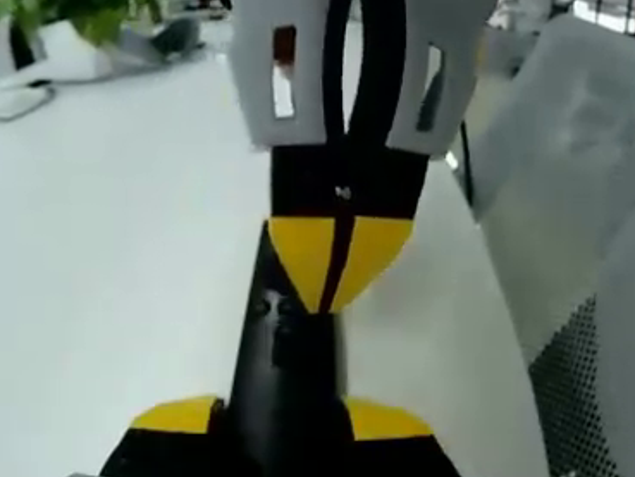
1. Say the depth of point (x=52, y=352). Measure in mm.
134
2. Let me know the depth of point (x=18, y=424). Measure in mm.
101
3. Which is further into the scene, point (x=267, y=117) or point (x=450, y=362)?
point (x=450, y=362)
4. Determine whether point (x=14, y=43) is positioned farther from the camera than point (x=467, y=290). Yes or no?
yes
5. Let me check the distance from point (x=450, y=362) to point (x=52, y=352). Measure in mm.
184
6. what's the real distance point (x=467, y=290) to point (x=267, y=117)
Measure in mm.
140
